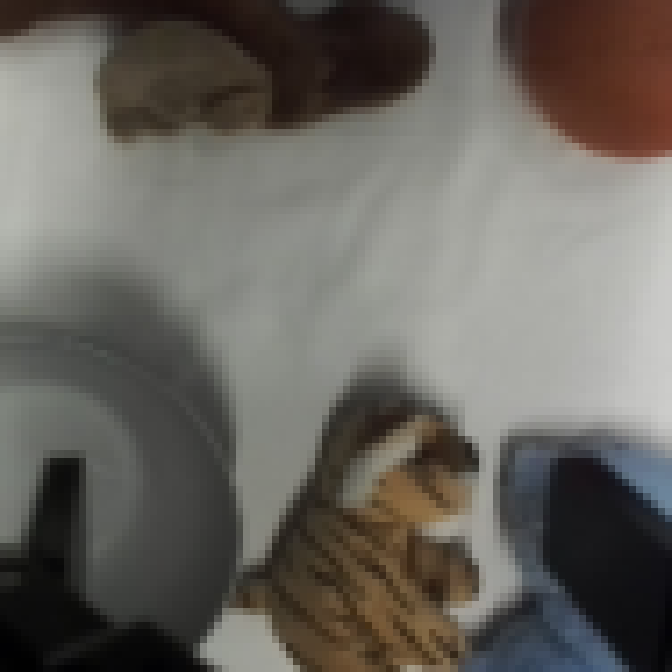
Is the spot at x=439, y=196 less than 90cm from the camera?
Yes
